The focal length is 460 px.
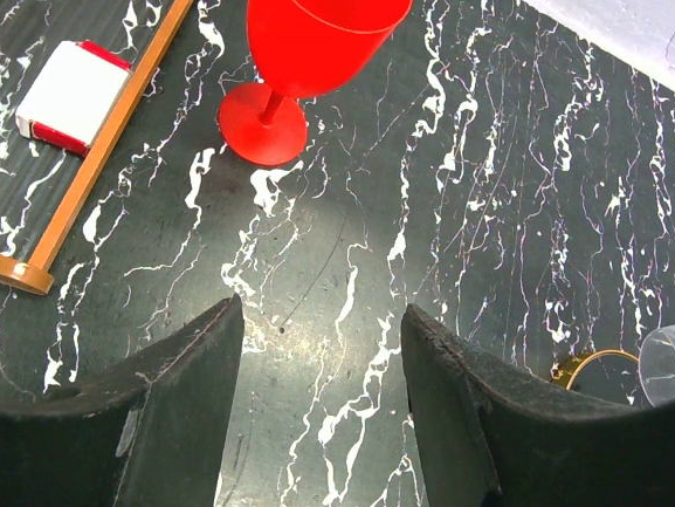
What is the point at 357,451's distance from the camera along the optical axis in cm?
34.9

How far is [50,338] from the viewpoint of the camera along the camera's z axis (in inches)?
11.32

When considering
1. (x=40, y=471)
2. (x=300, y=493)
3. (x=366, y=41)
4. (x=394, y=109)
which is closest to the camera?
(x=40, y=471)

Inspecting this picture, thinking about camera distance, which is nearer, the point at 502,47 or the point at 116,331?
the point at 116,331

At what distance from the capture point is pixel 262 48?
259 millimetres

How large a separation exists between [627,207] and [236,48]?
1.526 feet

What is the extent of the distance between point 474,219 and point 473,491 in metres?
0.391

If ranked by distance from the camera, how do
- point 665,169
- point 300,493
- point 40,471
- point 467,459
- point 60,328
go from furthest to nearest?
point 665,169 > point 300,493 > point 60,328 > point 467,459 > point 40,471

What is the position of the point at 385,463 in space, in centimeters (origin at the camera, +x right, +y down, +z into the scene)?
(3.7, 16.3, 35.5)

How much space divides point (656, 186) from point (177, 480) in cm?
65.2

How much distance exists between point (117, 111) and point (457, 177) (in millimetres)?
303

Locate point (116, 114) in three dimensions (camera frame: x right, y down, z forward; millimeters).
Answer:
(-151, -95, 307)

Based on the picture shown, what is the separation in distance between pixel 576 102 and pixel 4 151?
0.573 metres

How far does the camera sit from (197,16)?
37.8 centimetres

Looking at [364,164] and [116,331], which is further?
[364,164]

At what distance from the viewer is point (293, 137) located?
0.384m

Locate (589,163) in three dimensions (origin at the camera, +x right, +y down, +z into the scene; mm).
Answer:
(288, -103, 528)

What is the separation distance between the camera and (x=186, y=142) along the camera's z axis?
35.1cm

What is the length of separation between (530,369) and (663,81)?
18.52 inches

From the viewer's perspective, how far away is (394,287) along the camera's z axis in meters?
0.393

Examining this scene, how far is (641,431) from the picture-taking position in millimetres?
41

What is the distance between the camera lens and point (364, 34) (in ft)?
0.755

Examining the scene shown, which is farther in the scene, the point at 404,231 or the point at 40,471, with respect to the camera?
the point at 404,231
